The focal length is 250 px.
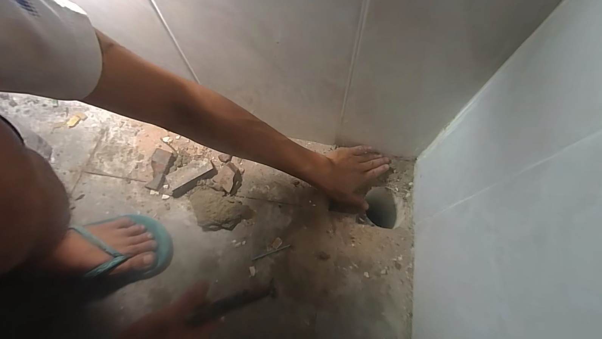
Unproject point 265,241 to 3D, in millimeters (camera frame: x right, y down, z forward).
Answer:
(-64, 130, 462)

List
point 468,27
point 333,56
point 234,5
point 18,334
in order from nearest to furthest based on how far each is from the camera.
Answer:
1. point 468,27
2. point 234,5
3. point 333,56
4. point 18,334

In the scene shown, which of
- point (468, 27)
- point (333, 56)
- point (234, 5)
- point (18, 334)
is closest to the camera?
point (468, 27)

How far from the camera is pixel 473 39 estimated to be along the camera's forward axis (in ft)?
0.878

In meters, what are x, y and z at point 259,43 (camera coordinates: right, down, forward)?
(-0.055, -0.165, 0.334)

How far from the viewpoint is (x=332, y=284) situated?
431 mm

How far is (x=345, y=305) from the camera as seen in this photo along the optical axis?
0.419 metres

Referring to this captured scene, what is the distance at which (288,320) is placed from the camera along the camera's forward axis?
1.386 ft

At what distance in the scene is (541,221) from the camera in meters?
0.198

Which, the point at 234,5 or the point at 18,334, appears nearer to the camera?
the point at 234,5

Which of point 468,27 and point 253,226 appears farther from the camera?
point 253,226

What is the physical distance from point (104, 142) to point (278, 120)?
15.18 inches

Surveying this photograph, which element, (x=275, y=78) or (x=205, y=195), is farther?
(x=205, y=195)

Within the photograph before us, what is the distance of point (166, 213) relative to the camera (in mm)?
485

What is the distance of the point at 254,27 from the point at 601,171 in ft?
1.115

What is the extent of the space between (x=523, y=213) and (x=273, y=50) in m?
0.325

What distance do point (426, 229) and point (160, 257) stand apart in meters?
0.455

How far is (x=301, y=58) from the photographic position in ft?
1.122

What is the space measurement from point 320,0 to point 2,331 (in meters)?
0.635

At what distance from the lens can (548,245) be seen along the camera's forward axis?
188 millimetres

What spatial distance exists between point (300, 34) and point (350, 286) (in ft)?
1.281

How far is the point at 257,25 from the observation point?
30.8 centimetres

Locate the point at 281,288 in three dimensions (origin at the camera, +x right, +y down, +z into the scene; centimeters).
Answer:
(-3.3, 20.1, 43.2)
